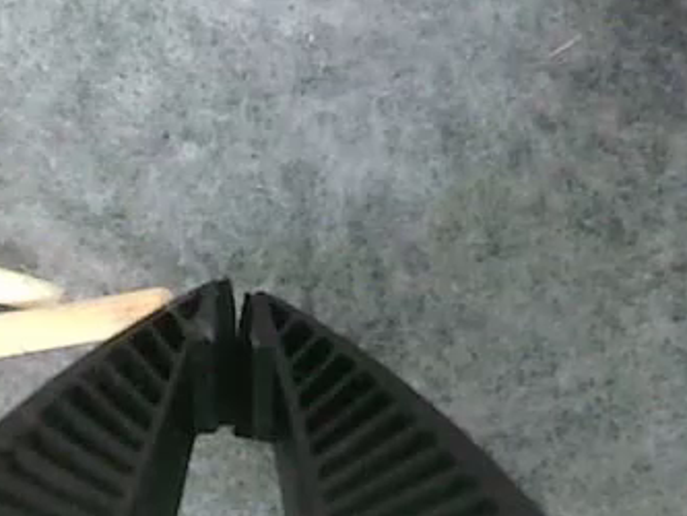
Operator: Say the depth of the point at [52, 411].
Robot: around 101 mm
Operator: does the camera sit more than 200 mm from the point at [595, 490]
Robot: no
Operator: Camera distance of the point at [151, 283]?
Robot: around 136 mm
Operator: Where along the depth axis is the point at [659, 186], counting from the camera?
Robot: around 137 mm
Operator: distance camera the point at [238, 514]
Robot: around 137 mm
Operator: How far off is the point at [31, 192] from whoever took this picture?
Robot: around 136 mm
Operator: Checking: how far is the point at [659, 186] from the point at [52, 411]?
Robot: around 89 mm
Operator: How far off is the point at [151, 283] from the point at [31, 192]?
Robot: around 22 mm
